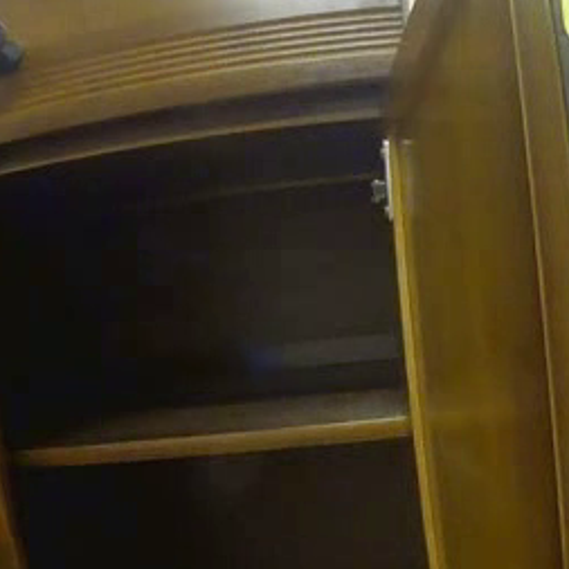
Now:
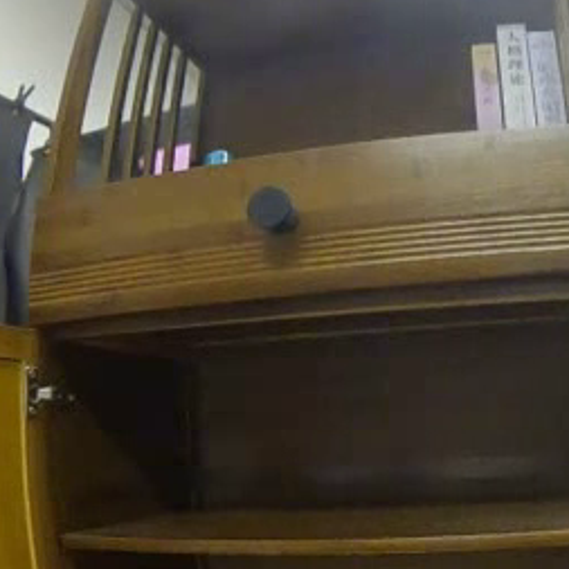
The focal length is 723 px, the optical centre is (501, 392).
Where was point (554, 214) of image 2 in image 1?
[326, 20]
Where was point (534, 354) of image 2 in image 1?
[358, 219]
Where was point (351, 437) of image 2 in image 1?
[137, 335]
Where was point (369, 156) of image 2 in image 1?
out of view
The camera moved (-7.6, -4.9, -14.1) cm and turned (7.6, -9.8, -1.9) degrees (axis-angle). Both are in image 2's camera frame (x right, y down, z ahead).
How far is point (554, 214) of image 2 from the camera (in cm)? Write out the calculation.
Match in image 1: (326, 20)
Lens distortion: too large to triangulate
Estimated depth ≈ 59.2 cm
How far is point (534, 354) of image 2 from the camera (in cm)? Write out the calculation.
Match in image 1: (358, 219)
Lens distortion: too large to triangulate
Estimated depth ≈ 92.5 cm
